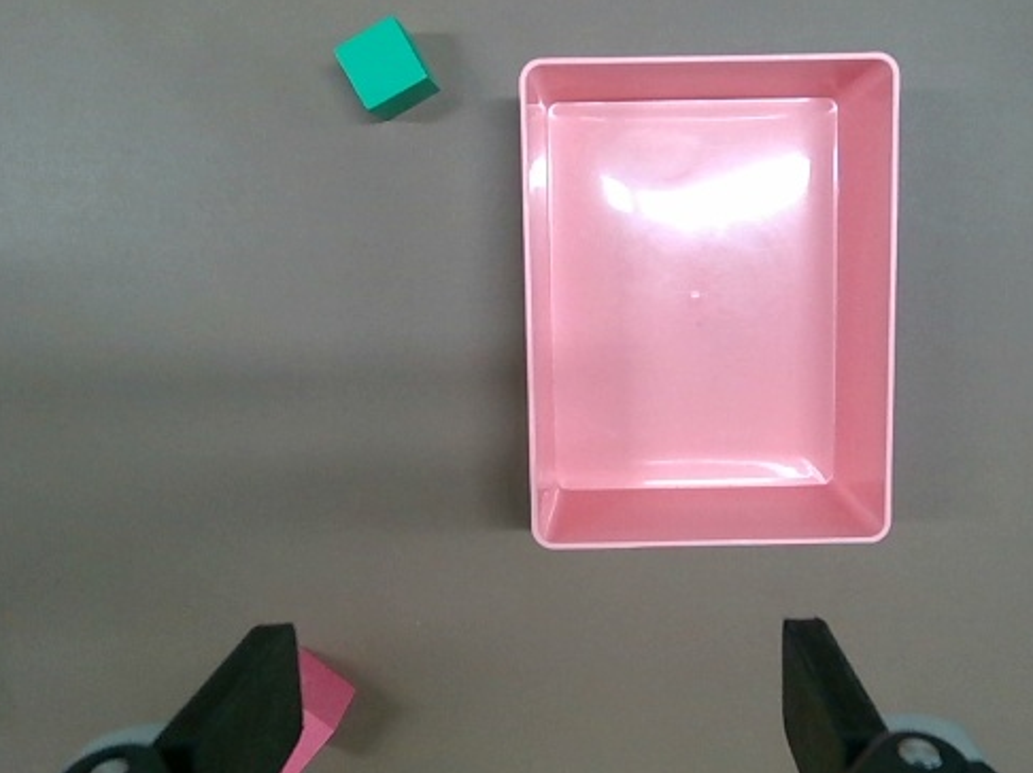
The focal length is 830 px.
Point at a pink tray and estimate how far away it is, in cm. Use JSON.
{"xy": [534, 289], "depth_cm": 58.6}
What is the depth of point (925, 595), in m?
0.655
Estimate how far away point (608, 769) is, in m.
0.676
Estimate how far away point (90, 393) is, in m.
0.645
